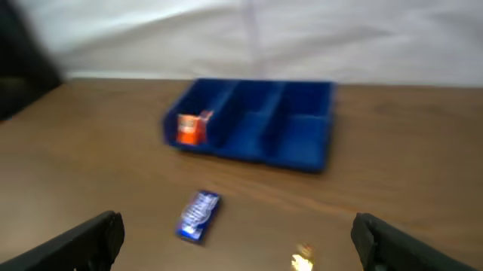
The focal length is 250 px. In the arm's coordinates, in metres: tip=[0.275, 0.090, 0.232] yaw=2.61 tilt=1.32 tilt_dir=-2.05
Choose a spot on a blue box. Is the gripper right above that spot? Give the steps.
Blue box: pixel (269, 125)
Going straight down, the gripper lands: below the picture
Offset right in the picture ~ 0.006 m
Offset up in the picture ~ 0.275 m
Picture right, in the arm's axes = (cos(yaw), sin(yaw)) = (cos(2.61), sin(2.61)) = (-0.862, 0.507)
Picture up, in the arm's axes = (-sin(yaw), cos(yaw)) = (-0.507, -0.862)
Move = offset right * picture right + offset up * picture up = 0.006 * (-0.862, 0.507) + 0.275 * (-0.507, -0.862) = (-0.145, -0.234) m
Target = tip + move = (0.275, 0.090) + (-0.145, -0.234) = (0.130, -0.144) m
Length of the move = sqrt((-0.145)**2 + (-0.234)**2) = 0.275 m
Lined up (within 0.02 m)? 0.275 >= 0.02, so no
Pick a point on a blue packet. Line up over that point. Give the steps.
Blue packet: pixel (198, 214)
Going straight down, the gripper lands: below the picture
Offset right in the picture ~ -0.111 m
Offset up in the picture ~ 0.135 m
Picture right, in the arm's axes = (cos(yaw), sin(yaw)) = (cos(2.61), sin(2.61)) = (-0.862, 0.507)
Picture up, in the arm's axes = (-sin(yaw), cos(yaw)) = (-0.507, -0.862)
Move = offset right * picture right + offset up * picture up = -0.111 * (-0.862, 0.507) + 0.135 * (-0.507, -0.862) = (0.027, -0.173) m
Target = tip + move = (0.275, 0.090) + (0.027, -0.173) = (0.302, -0.083) m
Length of the move = sqrt(0.027**2 + (-0.173)**2) = 0.175 m
Lined up before moving (within 0.02 m)? 0.175 >= 0.02, so no
